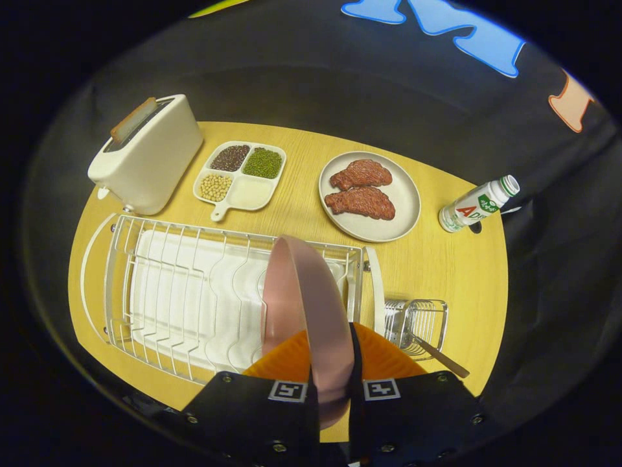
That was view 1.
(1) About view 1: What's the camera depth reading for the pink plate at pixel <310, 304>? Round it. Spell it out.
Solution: ten centimetres
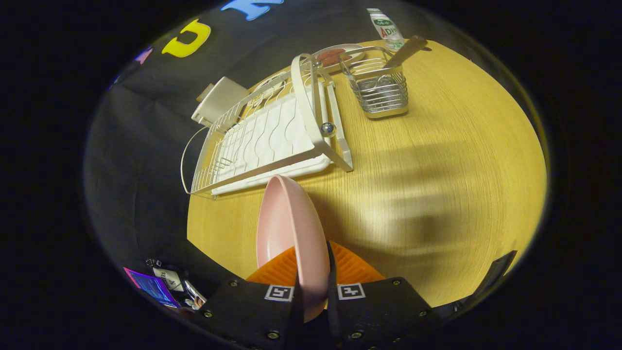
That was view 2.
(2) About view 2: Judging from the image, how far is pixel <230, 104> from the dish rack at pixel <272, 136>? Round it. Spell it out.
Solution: thirty-one centimetres
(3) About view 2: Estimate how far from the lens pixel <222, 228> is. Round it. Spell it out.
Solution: thirty-three centimetres
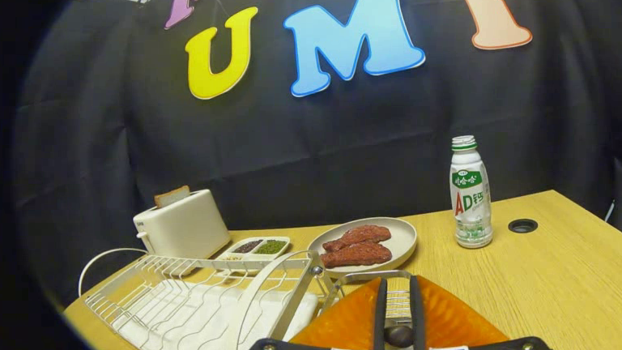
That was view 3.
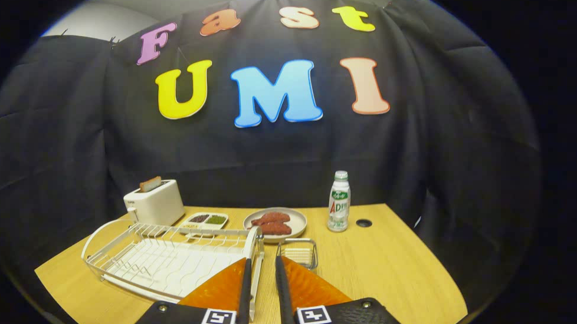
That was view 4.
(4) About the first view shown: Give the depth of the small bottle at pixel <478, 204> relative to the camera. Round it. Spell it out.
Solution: twenty-seven centimetres
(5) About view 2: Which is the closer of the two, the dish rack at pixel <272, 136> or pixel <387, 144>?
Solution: pixel <387, 144>
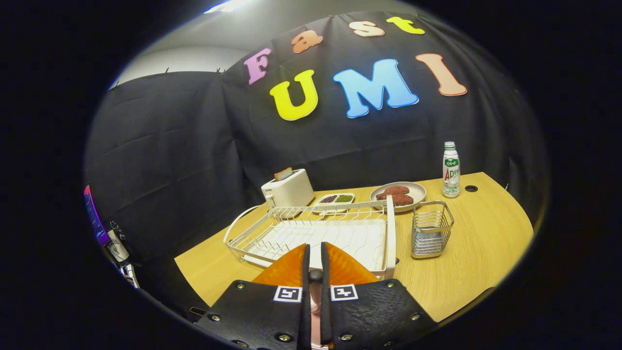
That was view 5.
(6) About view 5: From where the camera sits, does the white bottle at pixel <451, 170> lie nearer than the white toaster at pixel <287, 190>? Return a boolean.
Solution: true
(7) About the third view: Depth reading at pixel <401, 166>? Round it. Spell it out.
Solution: fifty-six centimetres
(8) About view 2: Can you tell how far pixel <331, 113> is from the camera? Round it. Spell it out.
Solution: twenty-four centimetres
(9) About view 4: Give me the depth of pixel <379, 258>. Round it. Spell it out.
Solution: thirty-six centimetres
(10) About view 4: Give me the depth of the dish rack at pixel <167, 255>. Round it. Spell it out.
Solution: thirty-seven centimetres
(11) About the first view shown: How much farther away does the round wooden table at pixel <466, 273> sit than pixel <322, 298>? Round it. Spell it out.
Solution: twenty-four centimetres
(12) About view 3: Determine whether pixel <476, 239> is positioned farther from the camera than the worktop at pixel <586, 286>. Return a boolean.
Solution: true
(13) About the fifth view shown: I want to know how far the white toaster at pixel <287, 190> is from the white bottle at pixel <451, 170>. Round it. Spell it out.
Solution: fifty-six centimetres
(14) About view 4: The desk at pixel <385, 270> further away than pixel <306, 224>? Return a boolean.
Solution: false
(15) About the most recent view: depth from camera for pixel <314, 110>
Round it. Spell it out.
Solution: seventy-one centimetres
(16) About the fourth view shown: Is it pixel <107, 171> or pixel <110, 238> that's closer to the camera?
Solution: pixel <110, 238>
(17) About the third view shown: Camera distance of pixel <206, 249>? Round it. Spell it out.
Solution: fifty-seven centimetres
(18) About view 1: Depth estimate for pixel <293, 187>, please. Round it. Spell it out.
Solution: thirty-seven centimetres
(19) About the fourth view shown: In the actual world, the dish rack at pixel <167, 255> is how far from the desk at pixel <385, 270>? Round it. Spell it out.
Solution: fifty-three centimetres
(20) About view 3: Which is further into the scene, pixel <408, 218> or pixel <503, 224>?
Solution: pixel <408, 218>
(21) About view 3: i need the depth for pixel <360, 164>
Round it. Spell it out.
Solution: fifty-nine centimetres
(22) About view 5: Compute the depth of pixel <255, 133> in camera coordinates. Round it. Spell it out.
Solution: ninety-two centimetres
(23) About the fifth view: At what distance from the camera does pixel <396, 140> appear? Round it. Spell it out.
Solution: fifty-nine centimetres
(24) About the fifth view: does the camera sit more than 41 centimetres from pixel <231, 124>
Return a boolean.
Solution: true
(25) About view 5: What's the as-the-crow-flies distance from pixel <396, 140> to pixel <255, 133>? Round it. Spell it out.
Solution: eighty-one centimetres
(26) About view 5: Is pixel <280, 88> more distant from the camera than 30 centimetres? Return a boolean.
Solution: true
